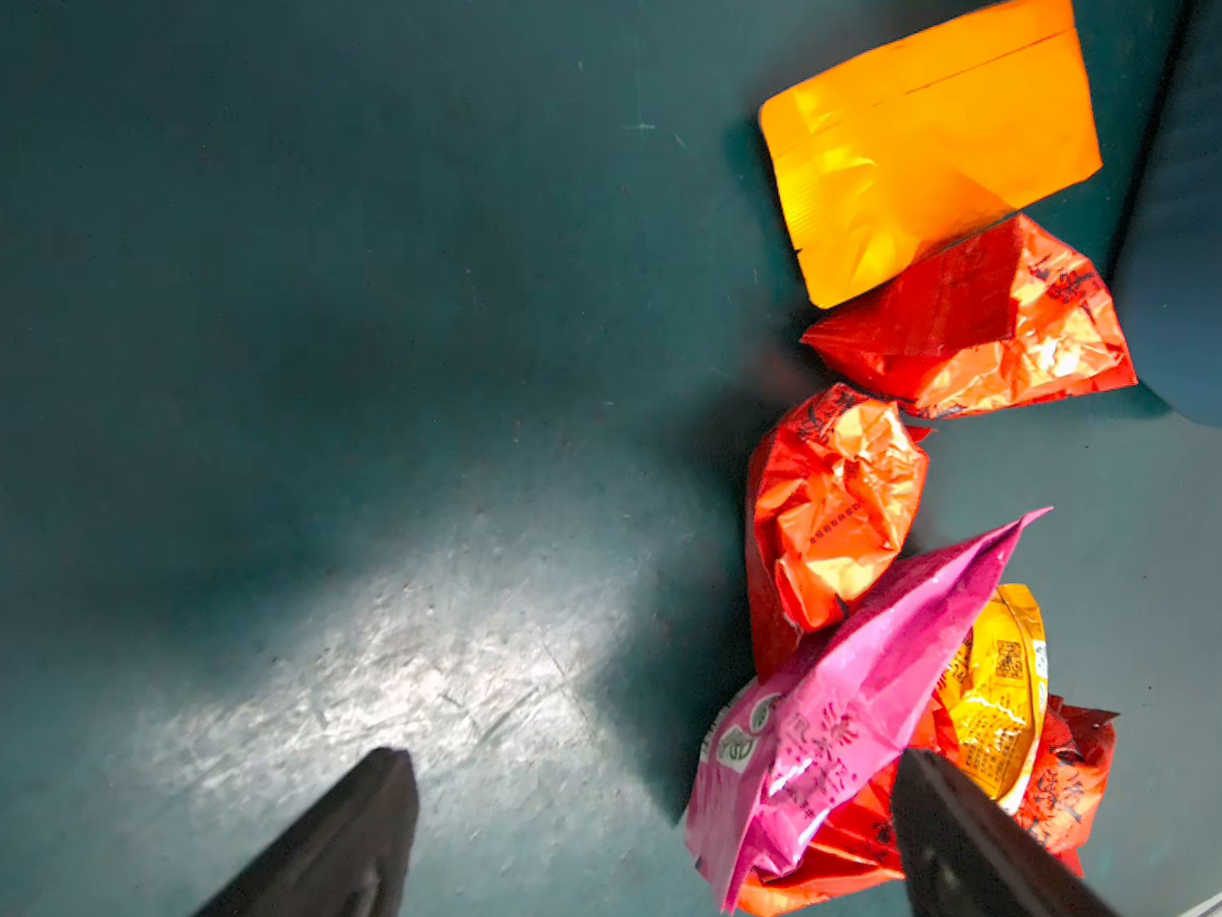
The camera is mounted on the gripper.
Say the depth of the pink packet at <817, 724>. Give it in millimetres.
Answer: 147
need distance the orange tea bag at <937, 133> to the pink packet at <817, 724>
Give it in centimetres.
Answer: 15.6
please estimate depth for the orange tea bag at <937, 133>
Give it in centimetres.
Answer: 16.4
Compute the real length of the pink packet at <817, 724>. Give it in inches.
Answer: 4.7
